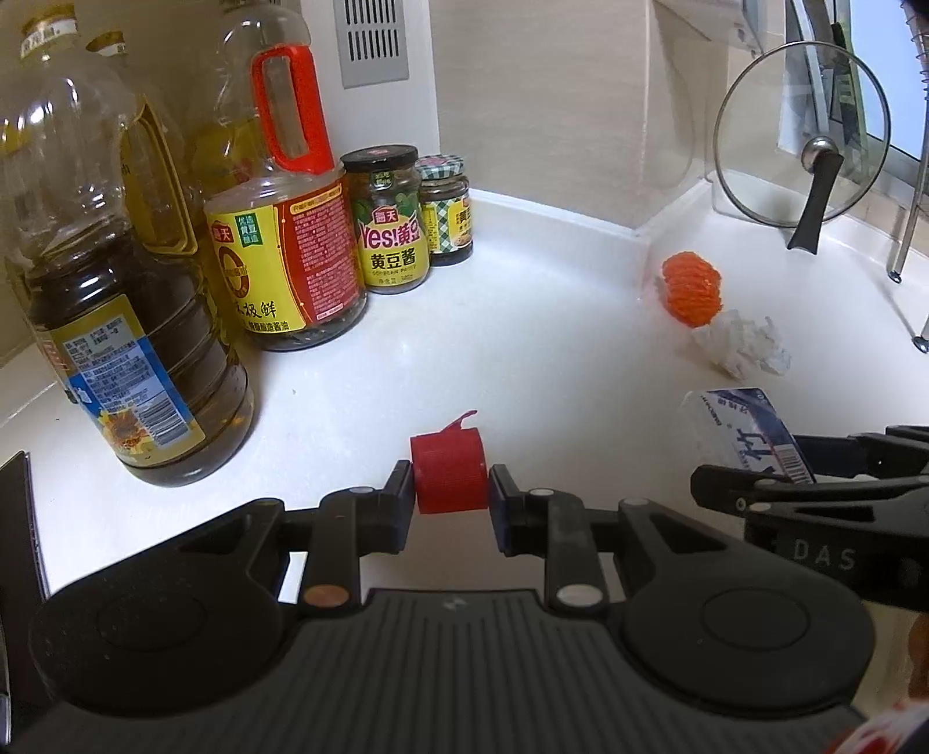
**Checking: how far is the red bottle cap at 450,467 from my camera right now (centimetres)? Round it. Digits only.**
15

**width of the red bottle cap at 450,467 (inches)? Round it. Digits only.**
1

